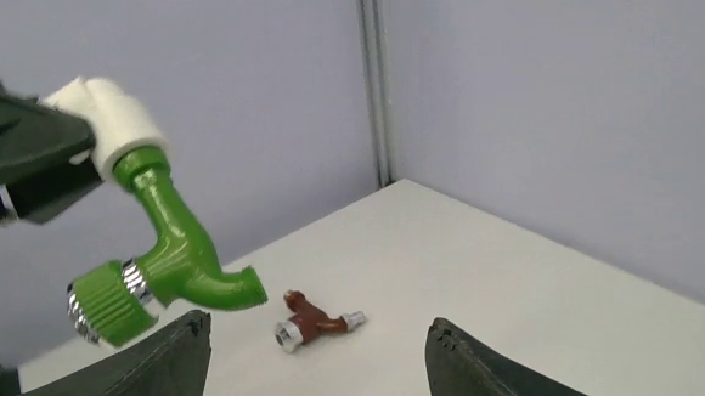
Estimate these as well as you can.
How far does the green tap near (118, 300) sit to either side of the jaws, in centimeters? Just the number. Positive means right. -8.9
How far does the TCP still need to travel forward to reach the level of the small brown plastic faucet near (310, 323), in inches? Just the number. 9.3
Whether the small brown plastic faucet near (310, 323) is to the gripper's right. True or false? False.
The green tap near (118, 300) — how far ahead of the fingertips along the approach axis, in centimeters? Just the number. 4.3
